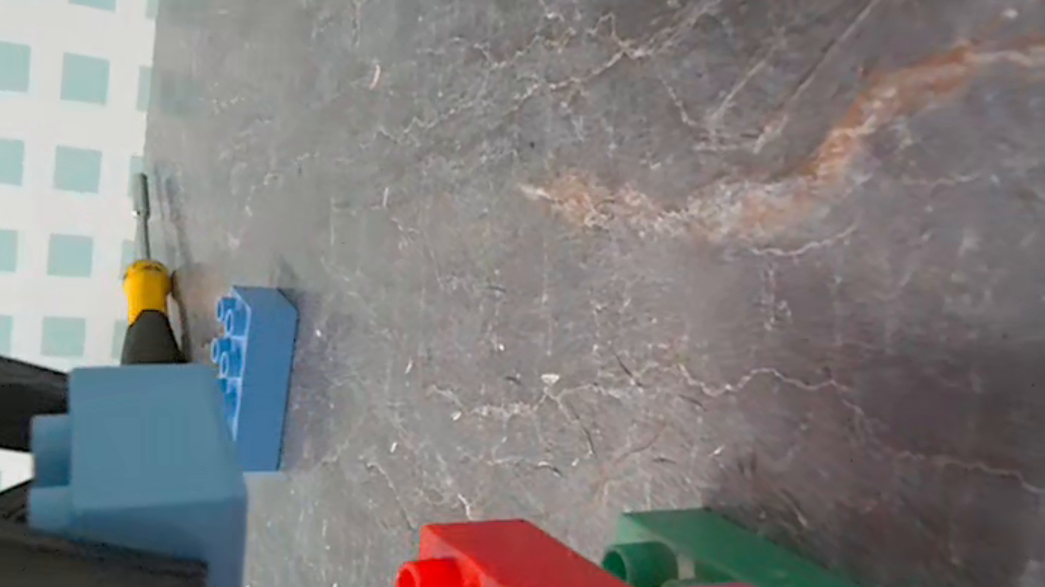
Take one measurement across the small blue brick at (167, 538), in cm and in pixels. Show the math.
Real span ~ 2.1 cm
Opposite edges: (56, 534), (244, 541)
Apparent span = sqrt((244 - 56)**2 + (541 - 534)**2) = 188 px
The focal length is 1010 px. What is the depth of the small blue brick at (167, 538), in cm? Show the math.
Depth = focal length * real span / apparent span = 1010 * 2.1 / 188 = 11.3 cm
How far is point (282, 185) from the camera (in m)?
0.422
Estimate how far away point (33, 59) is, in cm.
68.8
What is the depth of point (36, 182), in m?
0.720
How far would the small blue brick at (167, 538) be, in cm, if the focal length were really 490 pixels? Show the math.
Depth = focal length * real span / apparent span = 490 * 2.1 / 188 = 5.5 cm
